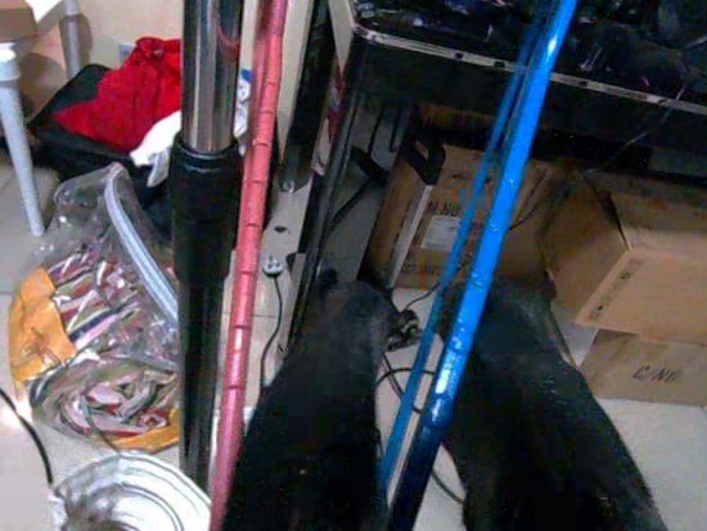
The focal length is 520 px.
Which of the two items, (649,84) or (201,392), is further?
(649,84)

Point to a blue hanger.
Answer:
(494, 225)

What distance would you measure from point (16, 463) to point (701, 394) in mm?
1338

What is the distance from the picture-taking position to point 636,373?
3.580 ft

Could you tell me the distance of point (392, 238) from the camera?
1.095 meters

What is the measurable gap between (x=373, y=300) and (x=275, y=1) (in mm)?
129

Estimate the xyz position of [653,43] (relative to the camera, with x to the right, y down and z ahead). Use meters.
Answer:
(0.461, -0.342, 0.764)

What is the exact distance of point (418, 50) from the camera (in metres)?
0.561

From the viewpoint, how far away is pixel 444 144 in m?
0.996

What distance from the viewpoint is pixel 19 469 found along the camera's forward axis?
844mm

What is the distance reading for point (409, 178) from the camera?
3.301 feet

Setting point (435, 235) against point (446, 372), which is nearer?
point (446, 372)

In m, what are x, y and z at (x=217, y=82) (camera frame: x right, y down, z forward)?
(-0.052, -0.069, 0.195)

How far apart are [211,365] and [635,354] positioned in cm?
97.0

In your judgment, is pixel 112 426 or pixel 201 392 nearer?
pixel 201 392

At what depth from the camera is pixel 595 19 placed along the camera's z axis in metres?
0.747

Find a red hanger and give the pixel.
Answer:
(257,224)

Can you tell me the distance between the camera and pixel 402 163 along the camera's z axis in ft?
3.350

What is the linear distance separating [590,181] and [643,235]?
6.34 inches
